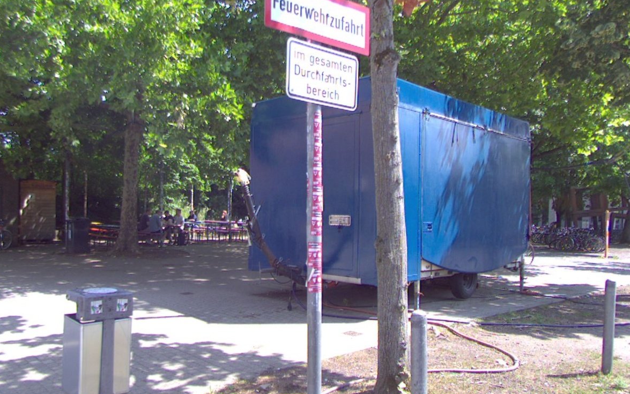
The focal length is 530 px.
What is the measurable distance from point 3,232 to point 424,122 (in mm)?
16378

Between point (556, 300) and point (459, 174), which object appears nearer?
point (459, 174)

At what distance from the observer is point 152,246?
59.0 ft

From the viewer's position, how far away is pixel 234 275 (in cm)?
1062

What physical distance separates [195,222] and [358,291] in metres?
17.6

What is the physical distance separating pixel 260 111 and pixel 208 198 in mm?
23272

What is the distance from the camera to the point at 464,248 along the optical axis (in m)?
8.30

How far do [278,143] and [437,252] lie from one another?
2736 mm

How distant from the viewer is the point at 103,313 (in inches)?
248

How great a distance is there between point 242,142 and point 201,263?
14.1 ft

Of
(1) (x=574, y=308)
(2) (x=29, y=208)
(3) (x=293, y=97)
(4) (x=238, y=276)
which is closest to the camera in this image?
(3) (x=293, y=97)

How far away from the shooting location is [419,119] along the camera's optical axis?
7.37 m

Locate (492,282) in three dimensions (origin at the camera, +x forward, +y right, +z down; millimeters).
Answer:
(11452, 3611, 1698)

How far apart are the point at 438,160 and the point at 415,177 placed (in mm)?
637

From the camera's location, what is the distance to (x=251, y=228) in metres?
6.80

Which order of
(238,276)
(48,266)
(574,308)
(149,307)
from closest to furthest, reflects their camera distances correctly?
(149,307) < (574,308) < (238,276) < (48,266)

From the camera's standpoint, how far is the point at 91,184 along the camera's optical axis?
23.4 m

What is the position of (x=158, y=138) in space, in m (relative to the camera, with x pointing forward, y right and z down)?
(8.04, -2.41, -0.87)

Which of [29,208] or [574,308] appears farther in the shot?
[29,208]

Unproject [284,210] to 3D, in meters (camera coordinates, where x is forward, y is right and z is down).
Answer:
(7.90, -0.46, 0.19)

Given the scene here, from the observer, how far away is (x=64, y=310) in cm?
640

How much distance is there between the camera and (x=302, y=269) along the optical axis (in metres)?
7.40

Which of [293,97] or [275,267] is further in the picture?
[275,267]
